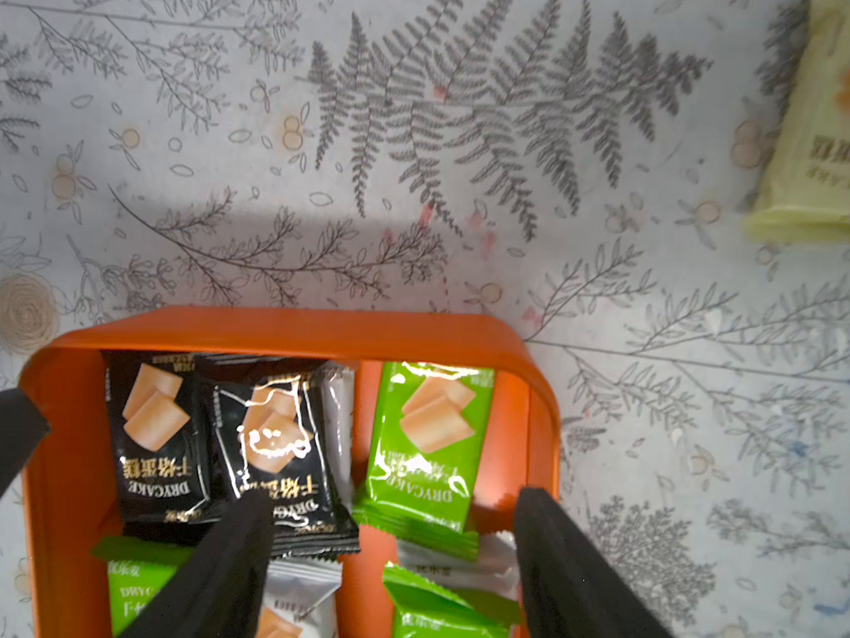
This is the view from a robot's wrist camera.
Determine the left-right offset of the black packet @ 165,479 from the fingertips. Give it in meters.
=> 0.094 m left.
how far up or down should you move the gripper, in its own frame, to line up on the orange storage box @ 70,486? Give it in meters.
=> 0.056 m down.
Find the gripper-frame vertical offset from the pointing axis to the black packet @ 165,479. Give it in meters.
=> 0.058 m down.
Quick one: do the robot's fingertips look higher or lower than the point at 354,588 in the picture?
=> Higher.
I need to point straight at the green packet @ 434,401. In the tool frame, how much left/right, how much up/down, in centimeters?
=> 1.5 cm right, 3.0 cm down.
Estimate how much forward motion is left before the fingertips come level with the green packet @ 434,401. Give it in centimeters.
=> 6.6 cm.
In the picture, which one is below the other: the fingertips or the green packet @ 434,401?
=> The fingertips.
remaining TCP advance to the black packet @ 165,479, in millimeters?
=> 54 mm.
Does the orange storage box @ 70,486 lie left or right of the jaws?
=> Left.
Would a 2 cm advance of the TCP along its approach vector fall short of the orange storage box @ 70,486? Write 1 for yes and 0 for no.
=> 1
